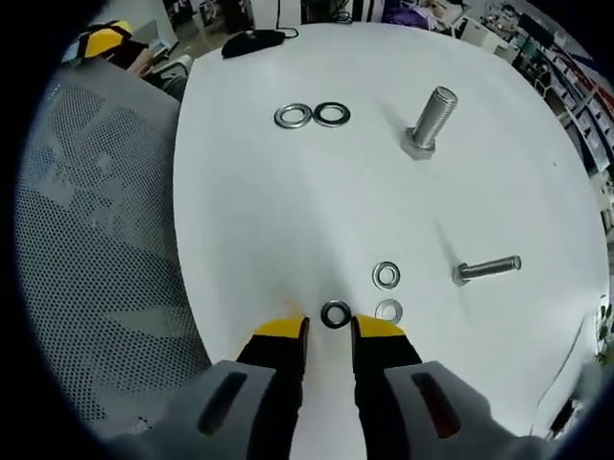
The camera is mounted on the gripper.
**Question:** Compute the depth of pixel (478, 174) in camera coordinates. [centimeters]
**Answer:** Roughly 15.3 centimeters from the viewpoint.

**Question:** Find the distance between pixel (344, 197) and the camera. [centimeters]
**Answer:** About 14.6 centimeters.

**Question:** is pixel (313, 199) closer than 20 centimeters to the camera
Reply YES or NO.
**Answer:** YES

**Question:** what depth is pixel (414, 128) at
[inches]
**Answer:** About 5.6 inches from the camera.

